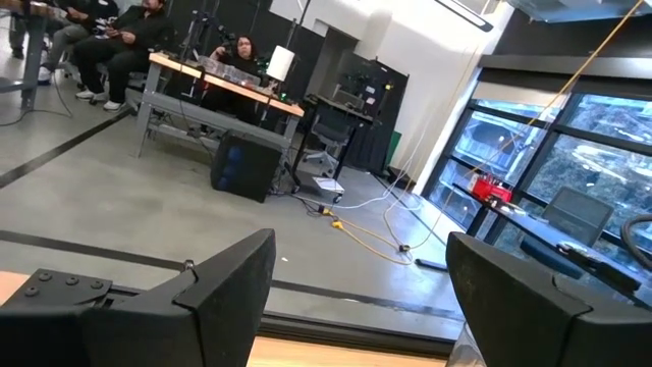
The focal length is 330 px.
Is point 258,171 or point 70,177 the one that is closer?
point 70,177

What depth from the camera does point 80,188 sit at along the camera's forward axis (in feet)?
6.56

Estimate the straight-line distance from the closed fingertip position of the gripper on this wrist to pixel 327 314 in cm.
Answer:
184.2

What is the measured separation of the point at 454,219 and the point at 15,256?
441.4 cm

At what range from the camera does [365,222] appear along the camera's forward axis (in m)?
3.38

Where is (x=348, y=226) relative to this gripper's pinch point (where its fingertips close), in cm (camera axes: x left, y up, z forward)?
(-17.7, -35.7, 300.4)

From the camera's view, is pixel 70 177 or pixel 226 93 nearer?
pixel 70 177

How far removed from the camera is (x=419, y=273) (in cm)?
279.5

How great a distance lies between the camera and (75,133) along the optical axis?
2.65m

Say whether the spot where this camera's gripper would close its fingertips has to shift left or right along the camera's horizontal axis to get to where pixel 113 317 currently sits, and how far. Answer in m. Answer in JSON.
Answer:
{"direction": "left", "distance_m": 0.036}

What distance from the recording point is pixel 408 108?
4938 millimetres

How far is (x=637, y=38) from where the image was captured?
315.2 cm

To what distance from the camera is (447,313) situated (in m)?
2.35

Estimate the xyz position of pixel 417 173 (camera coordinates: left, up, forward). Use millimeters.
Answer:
(-1392, 205, 5211)

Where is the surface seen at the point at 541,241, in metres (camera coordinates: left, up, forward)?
(-1.330, -0.340, 2.047)

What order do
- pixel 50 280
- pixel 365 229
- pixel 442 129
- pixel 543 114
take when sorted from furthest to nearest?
pixel 442 129
pixel 543 114
pixel 365 229
pixel 50 280

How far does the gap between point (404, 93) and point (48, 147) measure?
417.6cm

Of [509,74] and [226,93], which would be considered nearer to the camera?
[226,93]

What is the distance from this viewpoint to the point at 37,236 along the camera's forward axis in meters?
1.52

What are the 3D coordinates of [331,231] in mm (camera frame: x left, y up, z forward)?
(-22, -392, 2873)

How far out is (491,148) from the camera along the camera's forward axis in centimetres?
449.8

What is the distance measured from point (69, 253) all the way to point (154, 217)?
545mm

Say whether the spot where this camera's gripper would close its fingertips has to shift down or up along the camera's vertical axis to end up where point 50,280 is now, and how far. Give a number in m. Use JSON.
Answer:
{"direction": "down", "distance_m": 0.065}

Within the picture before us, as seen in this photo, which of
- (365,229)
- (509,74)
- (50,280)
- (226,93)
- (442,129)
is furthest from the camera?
(442,129)

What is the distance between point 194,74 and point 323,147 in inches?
100.09

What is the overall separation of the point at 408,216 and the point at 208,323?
4.28 metres

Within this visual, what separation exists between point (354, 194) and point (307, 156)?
2.876ft
